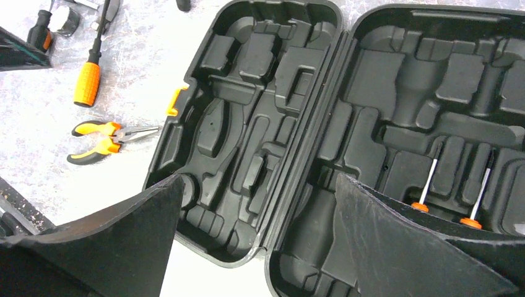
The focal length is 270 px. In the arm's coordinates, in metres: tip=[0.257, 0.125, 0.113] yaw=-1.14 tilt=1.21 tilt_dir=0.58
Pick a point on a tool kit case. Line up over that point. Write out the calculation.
Tool kit case: pixel (316, 101)
Going straight down, the gripper lands at: (293, 194)
Gap right in the picture ≈ 0.023 m
Gap up in the picture ≈ 0.076 m
Picture right, in the arm's axes = (cos(yaw), sin(yaw)) = (cos(-1.14), sin(-1.14)) = (0.418, -0.909)
Picture up, in the arm's axes = (-sin(yaw), cos(yaw)) = (0.909, 0.418)
Move = gap right × picture right + gap up × picture up = 0.023 × (0.418, -0.909) + 0.076 × (0.909, 0.418) = (0.079, 0.011) m
Target = tip + move = (0.257, 0.125) + (0.079, 0.011) = (0.336, 0.136) m
Length of the move = √(0.079² + 0.011²) = 0.080 m
Lined up already (within 0.02 m)? 0.080 ≥ 0.02, so no
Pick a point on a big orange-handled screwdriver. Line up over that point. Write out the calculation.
Big orange-handled screwdriver: pixel (88, 81)
Going straight down, the gripper lands at: (293, 194)
Gap right in the picture ≈ -0.298 m
Gap up in the picture ≈ 0.177 m
Picture right, in the arm's axes = (cos(yaw), sin(yaw)) = (cos(-1.14), sin(-1.14)) = (0.418, -0.909)
Picture up, in the arm's axes = (-sin(yaw), cos(yaw)) = (0.909, 0.418)
Move = gap right × picture right + gap up × picture up = -0.298 × (0.418, -0.909) + 0.177 × (0.909, 0.418) = (0.036, 0.345) m
Target = tip + move = (0.257, 0.125) + (0.036, 0.345) = (0.293, 0.470) m
Length of the move = √(0.036² + 0.345²) = 0.347 m
Lined up already (within 0.02 m)? 0.347 ≥ 0.02, so no
